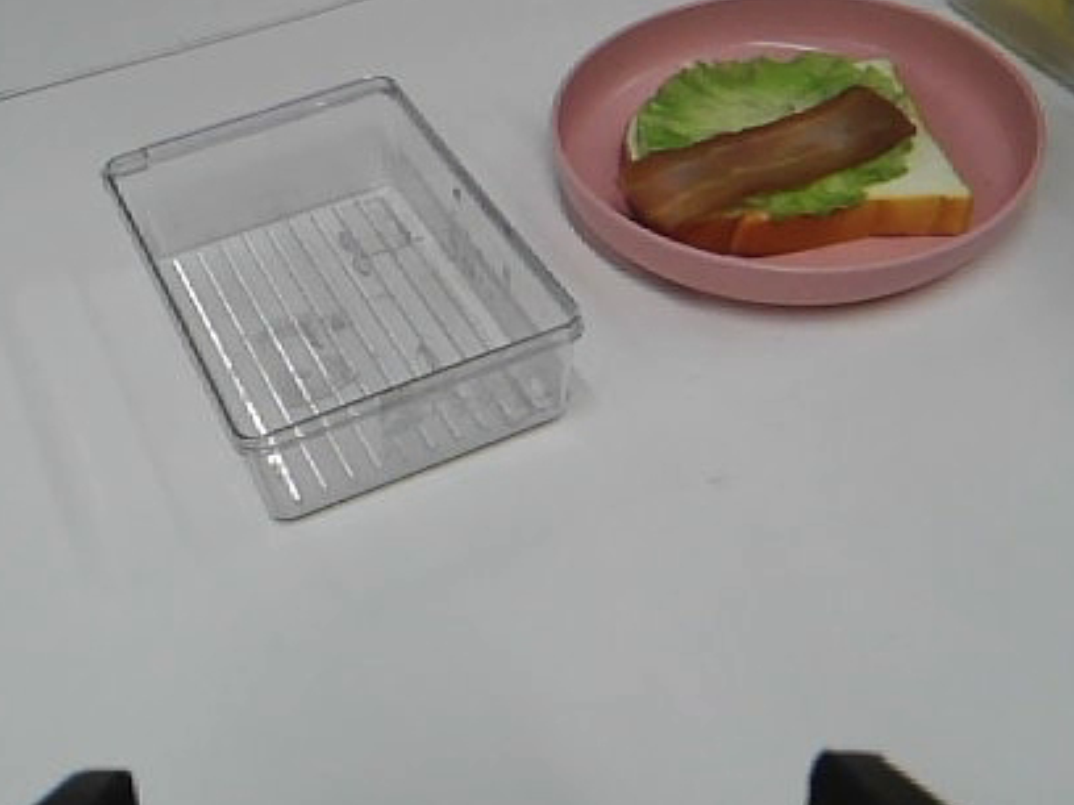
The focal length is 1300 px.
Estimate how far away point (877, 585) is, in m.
0.441
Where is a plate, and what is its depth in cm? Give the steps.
Position in the image: (975, 96)
Edges: (554, 148), (1043, 148)
Apparent span = 1043 - 554 = 489 px
Actual span: about 20.5 cm
Distance from the camera = focal length * actual span / apparent span = 1300 * 20.5 / 489 = 54.5 cm
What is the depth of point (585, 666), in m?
0.426
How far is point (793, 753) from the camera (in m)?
0.401
